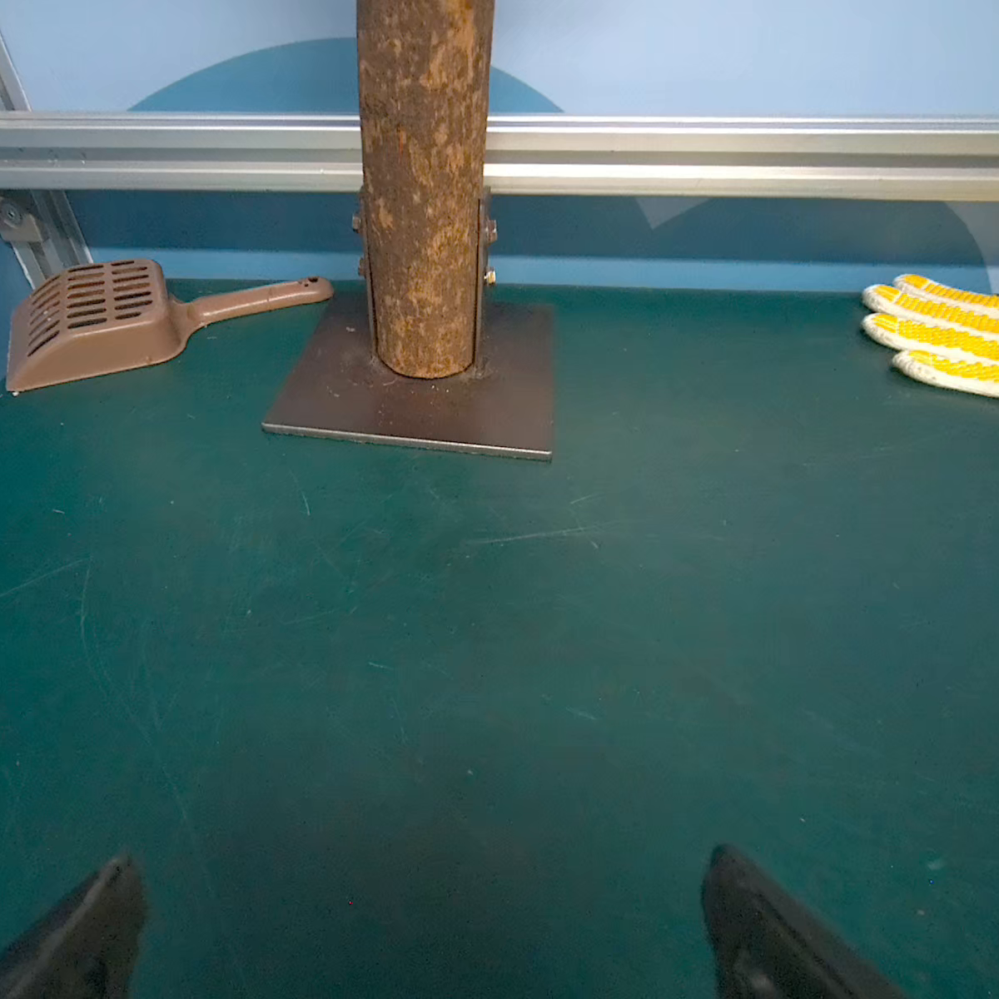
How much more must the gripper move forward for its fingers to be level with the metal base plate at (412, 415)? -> approximately 206 mm
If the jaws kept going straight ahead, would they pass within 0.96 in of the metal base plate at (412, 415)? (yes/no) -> yes
